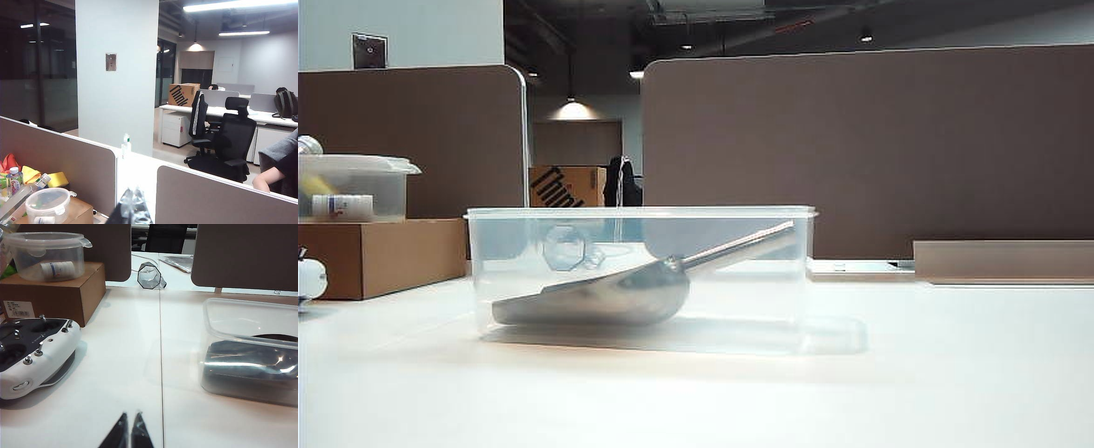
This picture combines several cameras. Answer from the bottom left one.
- how far till the fingertips are even with the small lidded tub seen at x=45, y=254
In cm, please. Tell me briefly.
- I'd say 36.2 cm.
- Does the end effector need a leftward or rightward shift to align with the small lidded tub seen at x=45, y=254? Tell me briefly.
- Pretty sure it's left.
- In this camera frame, is the small lidded tub seen at x=45, y=254 above or below where the gripper is pointing, i.e. should it move up or down? Tell me briefly.
- Looks like up.
